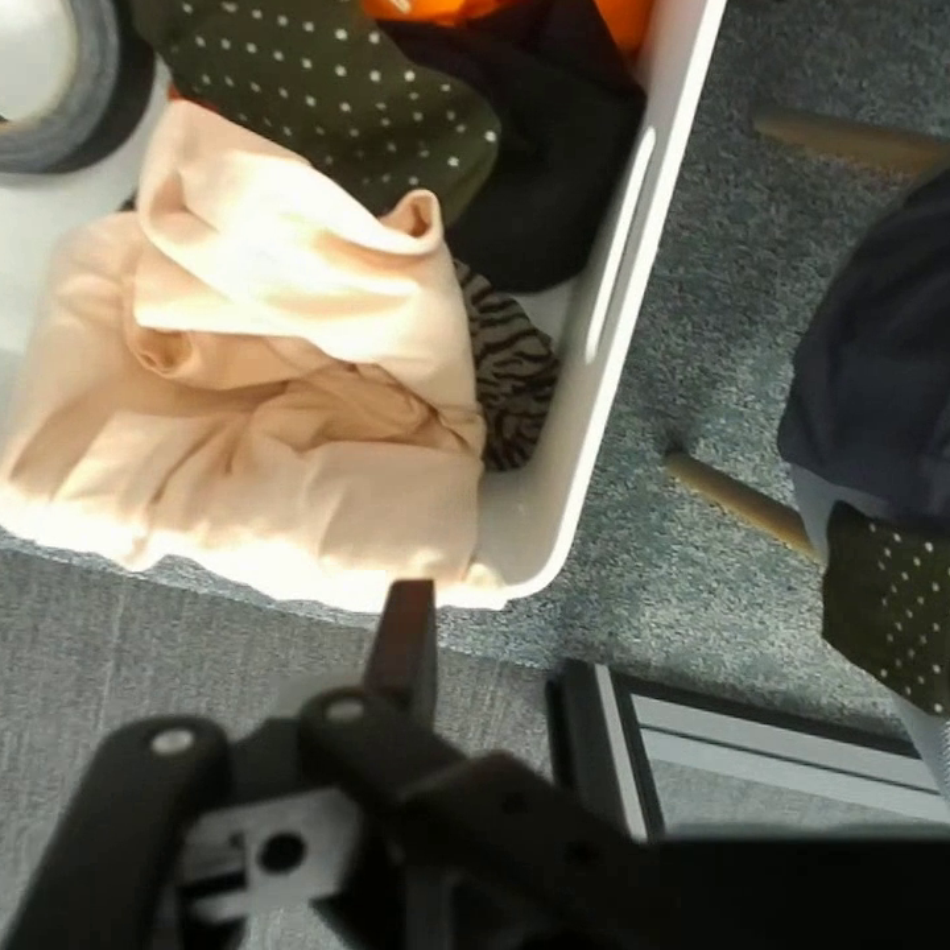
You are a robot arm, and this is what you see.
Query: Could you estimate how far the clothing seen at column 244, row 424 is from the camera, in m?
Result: About 0.440 metres from the camera.
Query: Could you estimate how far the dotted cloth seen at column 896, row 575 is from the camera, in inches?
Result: 18.0 inches from the camera.
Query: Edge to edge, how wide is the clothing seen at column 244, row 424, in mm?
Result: Around 206 millimetres, I'd say.
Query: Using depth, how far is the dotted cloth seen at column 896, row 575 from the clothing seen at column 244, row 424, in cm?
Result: Roughly 31.2 centimetres in a straight line.
